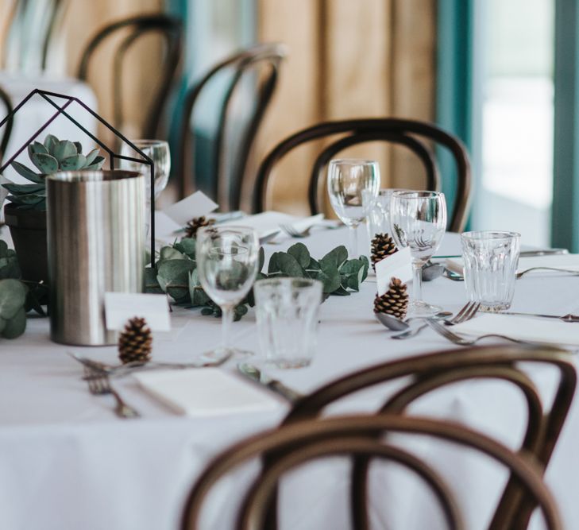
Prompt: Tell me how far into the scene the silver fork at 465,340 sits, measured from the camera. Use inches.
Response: Depth: 70.0 in.

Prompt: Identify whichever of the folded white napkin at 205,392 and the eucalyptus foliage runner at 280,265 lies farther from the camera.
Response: The eucalyptus foliage runner is more distant.

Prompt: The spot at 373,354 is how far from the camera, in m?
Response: Roughly 1.735 m.

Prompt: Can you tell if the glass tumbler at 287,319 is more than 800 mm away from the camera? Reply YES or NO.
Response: YES

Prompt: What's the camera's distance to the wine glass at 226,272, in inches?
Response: Depth: 67.4 in.

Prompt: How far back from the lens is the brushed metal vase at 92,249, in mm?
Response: 1733 mm, roughly.

